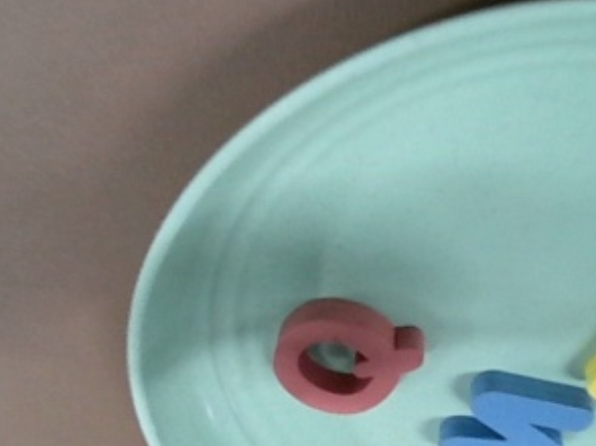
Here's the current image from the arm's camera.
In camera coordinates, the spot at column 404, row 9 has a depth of 6.2 inches.
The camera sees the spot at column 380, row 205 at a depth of 7.1 inches.
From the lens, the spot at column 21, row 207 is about 7.9 inches away.
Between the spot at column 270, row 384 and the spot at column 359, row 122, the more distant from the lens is the spot at column 270, row 384.
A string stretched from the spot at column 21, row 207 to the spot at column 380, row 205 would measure 3.5 inches.
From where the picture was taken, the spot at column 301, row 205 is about 7.1 inches away.
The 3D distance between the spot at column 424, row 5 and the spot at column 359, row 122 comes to 1.1 inches.
